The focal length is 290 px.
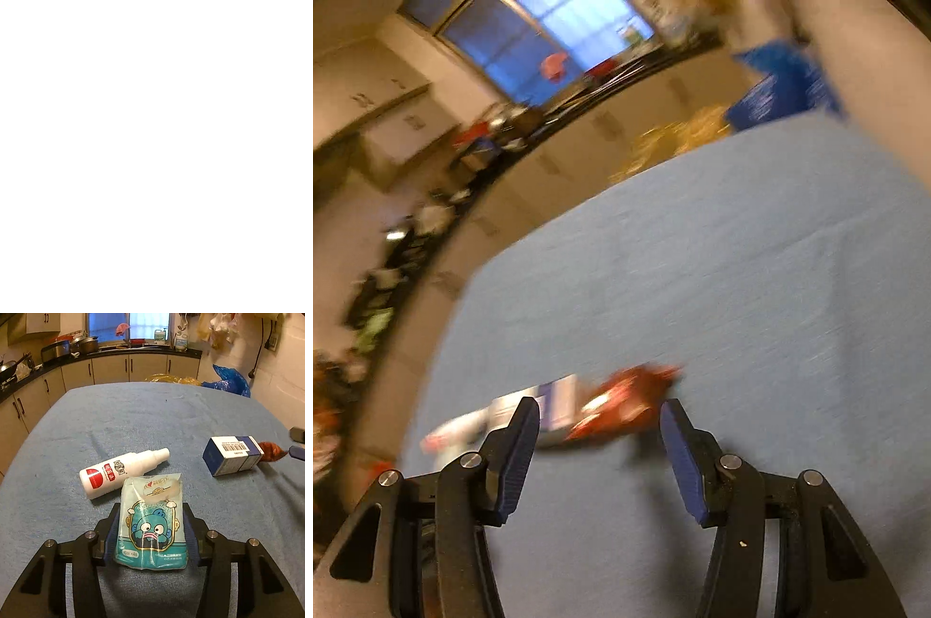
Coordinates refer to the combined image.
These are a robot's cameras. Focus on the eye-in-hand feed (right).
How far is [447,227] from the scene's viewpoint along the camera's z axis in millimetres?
1149

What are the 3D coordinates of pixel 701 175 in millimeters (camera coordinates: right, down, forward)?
(96, -157, 311)

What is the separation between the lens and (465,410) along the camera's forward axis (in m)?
0.30

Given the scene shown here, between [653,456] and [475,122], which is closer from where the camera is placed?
[653,456]

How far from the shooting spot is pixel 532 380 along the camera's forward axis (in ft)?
0.86

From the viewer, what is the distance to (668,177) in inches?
13.75

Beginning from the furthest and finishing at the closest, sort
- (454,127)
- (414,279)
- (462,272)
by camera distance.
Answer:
(454,127) → (462,272) → (414,279)

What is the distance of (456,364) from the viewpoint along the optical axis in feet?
1.25

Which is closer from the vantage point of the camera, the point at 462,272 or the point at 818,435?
the point at 818,435

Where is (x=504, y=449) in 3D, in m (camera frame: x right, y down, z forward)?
(-0.036, 0.043, 0.077)

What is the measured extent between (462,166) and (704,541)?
6.090 ft

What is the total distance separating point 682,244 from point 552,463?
0.706 ft

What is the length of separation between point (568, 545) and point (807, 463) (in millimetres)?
155

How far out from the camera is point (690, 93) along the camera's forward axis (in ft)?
3.39

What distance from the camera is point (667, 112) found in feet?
3.70

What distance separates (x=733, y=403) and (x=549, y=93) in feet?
7.29

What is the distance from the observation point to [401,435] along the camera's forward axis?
73.2 centimetres

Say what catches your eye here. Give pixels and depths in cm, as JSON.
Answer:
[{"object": "red wrapper", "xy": [623, 403], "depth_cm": 14.6}]
